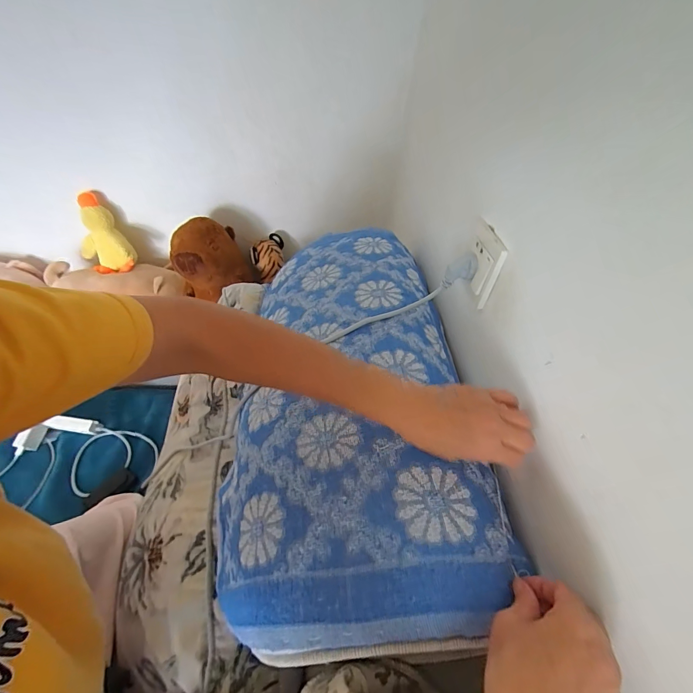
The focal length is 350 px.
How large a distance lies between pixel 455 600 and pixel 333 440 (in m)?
0.18

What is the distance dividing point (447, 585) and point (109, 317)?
13.41 inches

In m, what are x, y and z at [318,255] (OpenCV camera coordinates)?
(-0.053, -0.174, 0.665)

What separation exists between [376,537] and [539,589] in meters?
0.14

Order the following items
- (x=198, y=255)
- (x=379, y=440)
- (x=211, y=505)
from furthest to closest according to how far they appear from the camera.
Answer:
(x=198, y=255) → (x=211, y=505) → (x=379, y=440)

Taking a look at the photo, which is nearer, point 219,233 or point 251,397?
point 251,397

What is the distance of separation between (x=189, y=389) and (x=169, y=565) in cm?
37.3

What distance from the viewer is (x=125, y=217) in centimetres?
102.6

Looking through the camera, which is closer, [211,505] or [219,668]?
[219,668]

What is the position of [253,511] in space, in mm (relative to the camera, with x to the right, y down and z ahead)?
(-105, 185, 393)

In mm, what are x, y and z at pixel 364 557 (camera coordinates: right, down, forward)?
(16, 187, 309)

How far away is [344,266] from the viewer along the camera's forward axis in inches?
24.36

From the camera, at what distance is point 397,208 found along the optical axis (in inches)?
41.06

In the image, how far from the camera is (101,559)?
0.64 metres

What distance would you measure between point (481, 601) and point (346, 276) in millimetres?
466

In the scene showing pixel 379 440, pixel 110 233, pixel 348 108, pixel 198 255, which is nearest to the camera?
pixel 379 440

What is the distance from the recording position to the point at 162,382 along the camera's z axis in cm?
109.4

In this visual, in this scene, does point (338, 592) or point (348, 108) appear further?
point (348, 108)

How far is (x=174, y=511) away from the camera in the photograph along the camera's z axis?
620mm

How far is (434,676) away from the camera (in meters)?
0.35

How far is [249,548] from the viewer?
369 mm

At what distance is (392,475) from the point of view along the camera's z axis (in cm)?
35.0

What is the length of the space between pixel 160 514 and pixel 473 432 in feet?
1.95
